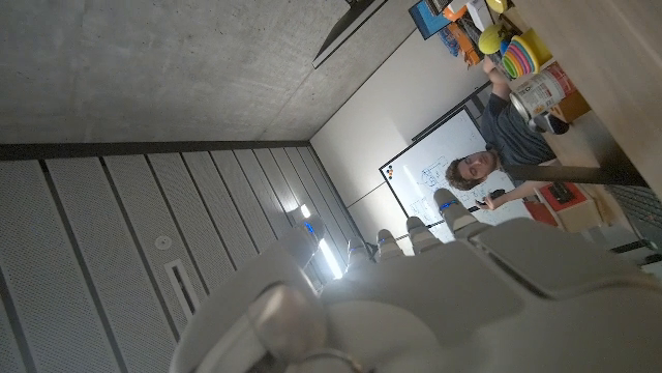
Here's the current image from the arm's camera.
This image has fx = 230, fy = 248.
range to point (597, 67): 27.0 centimeters
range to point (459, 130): 169.2 centimeters
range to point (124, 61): 96.0 centimeters
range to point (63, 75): 88.5 centimeters
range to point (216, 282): 131.6 centimeters
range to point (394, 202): 229.4 centimeters
